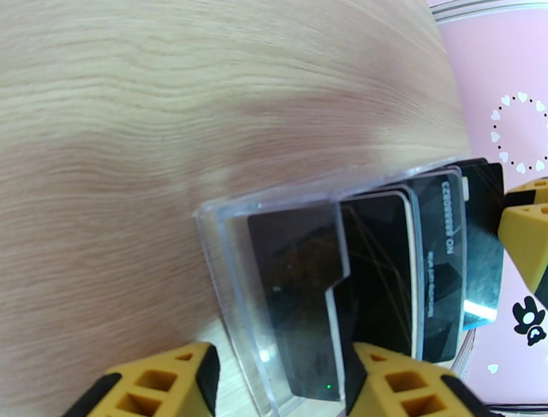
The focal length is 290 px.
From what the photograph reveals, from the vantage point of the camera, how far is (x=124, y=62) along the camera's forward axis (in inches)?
3.01

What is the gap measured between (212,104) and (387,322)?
3.85 inches

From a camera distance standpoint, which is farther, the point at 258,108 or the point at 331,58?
the point at 331,58

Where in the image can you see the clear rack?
[226, 234]

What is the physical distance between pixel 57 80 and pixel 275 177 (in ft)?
0.310

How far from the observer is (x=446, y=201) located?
0.090 m

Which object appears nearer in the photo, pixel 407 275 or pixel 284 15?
pixel 407 275

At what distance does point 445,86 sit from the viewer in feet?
1.109

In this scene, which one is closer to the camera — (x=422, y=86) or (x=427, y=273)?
(x=427, y=273)

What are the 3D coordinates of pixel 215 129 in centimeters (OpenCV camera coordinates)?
(-2.2, -3.1, 10.1)

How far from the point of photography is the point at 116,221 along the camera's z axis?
78 mm

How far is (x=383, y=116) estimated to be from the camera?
0.186 m

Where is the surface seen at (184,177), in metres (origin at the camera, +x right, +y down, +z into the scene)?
(-0.031, -0.012, 0.094)

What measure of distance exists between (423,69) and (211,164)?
30.0 centimetres

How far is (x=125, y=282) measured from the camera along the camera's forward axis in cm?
7.9

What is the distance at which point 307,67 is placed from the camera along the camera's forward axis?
135 millimetres

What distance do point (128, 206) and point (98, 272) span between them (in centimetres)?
2.3

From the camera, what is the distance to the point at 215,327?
0.327ft
